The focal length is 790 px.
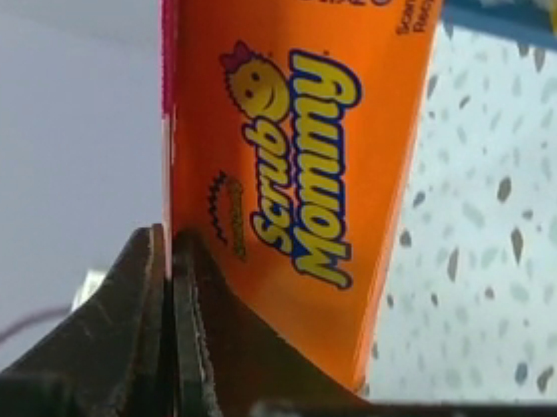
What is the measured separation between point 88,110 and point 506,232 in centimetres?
50.8

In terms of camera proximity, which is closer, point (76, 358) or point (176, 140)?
point (76, 358)

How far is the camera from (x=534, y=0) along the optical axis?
0.360 m

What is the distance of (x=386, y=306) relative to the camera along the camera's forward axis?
74.3cm

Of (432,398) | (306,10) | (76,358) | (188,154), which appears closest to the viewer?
(432,398)

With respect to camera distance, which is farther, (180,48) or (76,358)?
(180,48)

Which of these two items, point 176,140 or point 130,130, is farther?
point 130,130

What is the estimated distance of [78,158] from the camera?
886mm

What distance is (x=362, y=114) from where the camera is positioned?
0.386 ft

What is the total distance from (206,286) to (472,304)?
553 mm

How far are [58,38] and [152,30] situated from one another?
11.4cm

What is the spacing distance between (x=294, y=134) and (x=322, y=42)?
1.6cm

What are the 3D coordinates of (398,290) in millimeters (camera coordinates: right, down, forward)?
(105, 72, 730)

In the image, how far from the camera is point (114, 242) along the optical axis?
0.880 m

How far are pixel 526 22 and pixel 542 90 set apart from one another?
23.4cm

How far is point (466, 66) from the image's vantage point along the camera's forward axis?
682 millimetres

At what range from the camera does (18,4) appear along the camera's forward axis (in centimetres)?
86.6

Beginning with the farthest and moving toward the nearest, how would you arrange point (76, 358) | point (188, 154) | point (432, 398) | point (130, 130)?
point (130, 130), point (188, 154), point (76, 358), point (432, 398)

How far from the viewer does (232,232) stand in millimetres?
135

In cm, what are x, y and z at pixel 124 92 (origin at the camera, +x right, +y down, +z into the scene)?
(-18.7, -14.1, 93.5)

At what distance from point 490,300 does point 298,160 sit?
0.524m

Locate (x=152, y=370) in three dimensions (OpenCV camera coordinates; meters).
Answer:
(-0.014, 0.018, 0.088)

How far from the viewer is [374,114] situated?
117 millimetres
